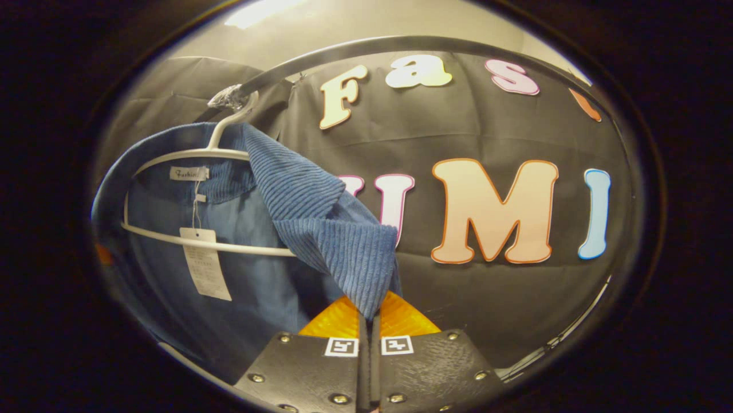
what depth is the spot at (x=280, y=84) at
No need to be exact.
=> Approximately 30 in.
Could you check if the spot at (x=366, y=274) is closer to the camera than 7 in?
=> Yes.
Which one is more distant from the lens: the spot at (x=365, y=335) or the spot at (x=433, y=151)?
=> The spot at (x=433, y=151).
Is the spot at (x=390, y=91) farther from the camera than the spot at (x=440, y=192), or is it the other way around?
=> The spot at (x=390, y=91).
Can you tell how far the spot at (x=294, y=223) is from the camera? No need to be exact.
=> Approximately 5 in.
